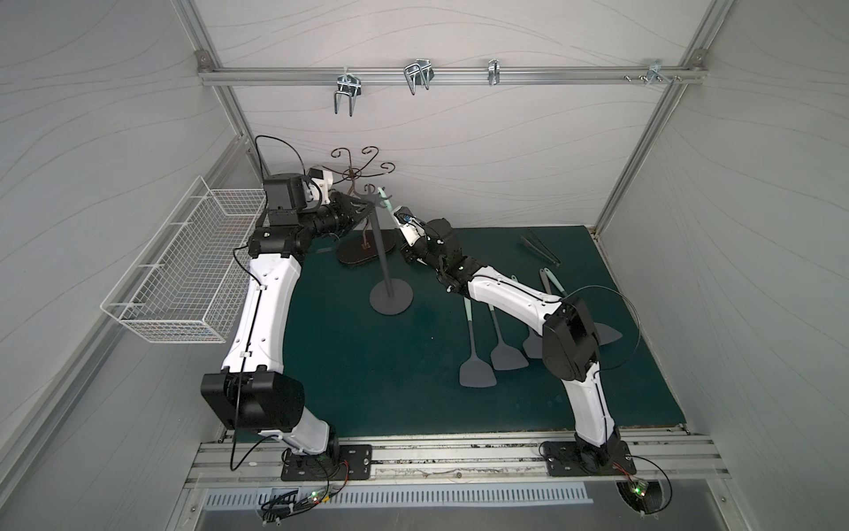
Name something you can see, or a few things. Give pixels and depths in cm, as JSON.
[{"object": "mint grey pointed spatula", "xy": [548, 272], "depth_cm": 111.2}, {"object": "metal kitchen tongs", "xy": [557, 261], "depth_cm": 114.3}]
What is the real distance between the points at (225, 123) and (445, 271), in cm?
74.9
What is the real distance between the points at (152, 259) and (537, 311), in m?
0.729
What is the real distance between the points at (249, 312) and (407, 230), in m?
0.381
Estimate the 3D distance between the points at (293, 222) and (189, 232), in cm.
32.5
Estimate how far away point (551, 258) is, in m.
1.153
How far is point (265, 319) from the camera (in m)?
0.453
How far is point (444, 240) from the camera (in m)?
0.654
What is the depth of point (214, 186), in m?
0.789
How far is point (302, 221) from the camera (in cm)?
59.6
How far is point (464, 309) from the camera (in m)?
1.017
